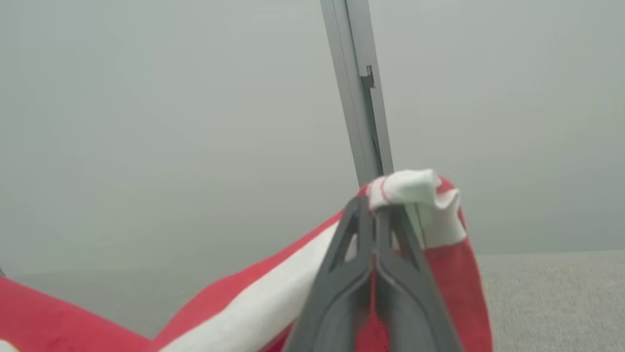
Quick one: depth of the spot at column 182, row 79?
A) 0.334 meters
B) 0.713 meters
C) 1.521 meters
B
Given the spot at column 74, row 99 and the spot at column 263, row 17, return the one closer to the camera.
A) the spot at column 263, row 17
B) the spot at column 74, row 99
A
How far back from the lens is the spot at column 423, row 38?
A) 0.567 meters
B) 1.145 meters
A
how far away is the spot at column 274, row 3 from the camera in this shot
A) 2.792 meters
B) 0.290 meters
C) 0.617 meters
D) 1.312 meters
C
